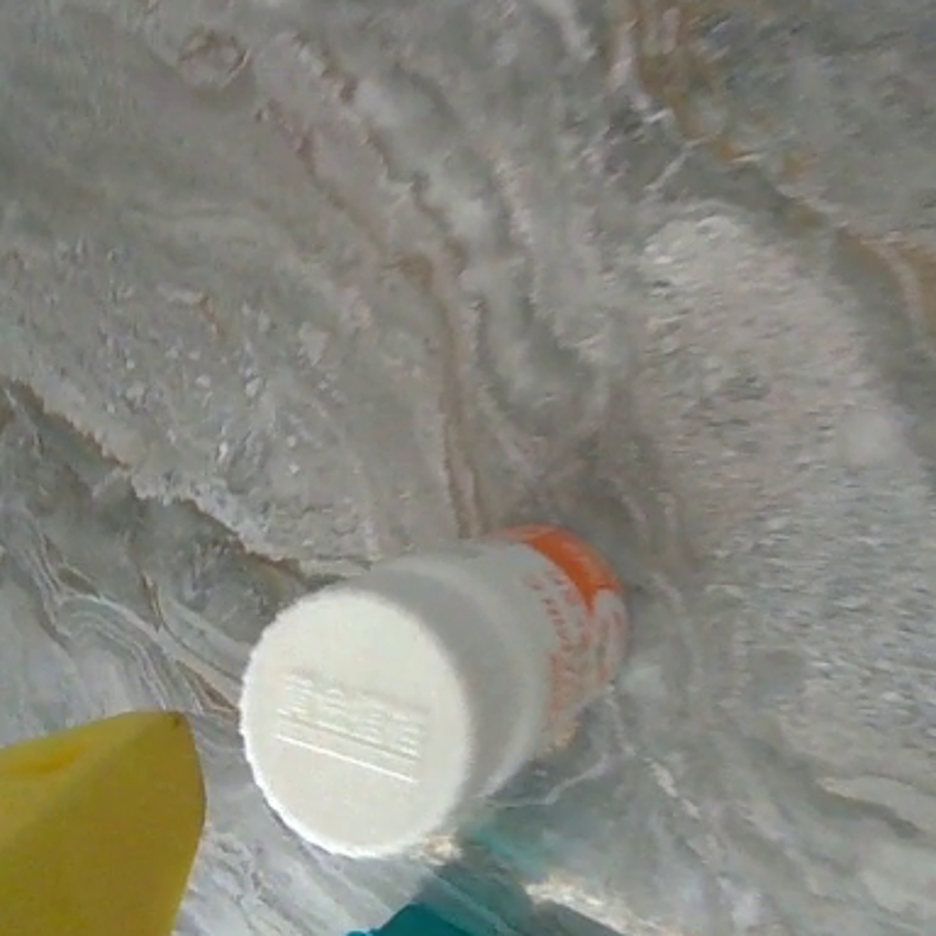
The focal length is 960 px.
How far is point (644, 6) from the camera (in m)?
0.219
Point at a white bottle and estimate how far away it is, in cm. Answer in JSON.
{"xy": [415, 681], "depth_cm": 14.0}
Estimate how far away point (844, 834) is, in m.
0.200
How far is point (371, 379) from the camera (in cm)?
23.7
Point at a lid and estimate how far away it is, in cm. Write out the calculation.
Location: (354, 705)
Opposite edges: (298, 604), (417, 842)
Size in pixels = sqrt((417 - 298)^2 + (842 - 604)^2) = 266 px
Physical size ≈ 3.9 cm
Distance from the camera = focal length * physical size / size in pixels = 960 * 3.9 / 266 = 14.1 cm
